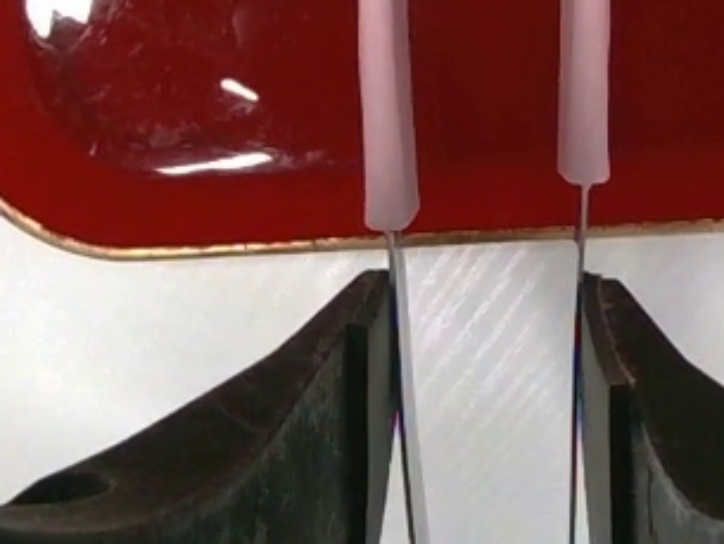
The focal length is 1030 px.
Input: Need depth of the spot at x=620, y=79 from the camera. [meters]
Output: The distance from the camera to the spot at x=620, y=79 is 0.189 m.
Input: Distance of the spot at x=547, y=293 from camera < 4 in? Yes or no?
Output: No.
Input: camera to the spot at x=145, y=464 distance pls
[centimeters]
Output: Relative to the camera, the spot at x=145, y=464 sits at a depth of 8.7 cm.
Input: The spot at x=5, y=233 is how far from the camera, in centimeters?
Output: Looking through the camera, the spot at x=5, y=233 is about 22.0 cm away.
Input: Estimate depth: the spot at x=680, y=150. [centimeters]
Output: Seen from the camera, the spot at x=680, y=150 lies at a depth of 19.4 cm.
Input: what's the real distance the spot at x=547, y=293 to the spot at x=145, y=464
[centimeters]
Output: The Euclidean distance from the spot at x=547, y=293 to the spot at x=145, y=464 measures 14.0 cm.
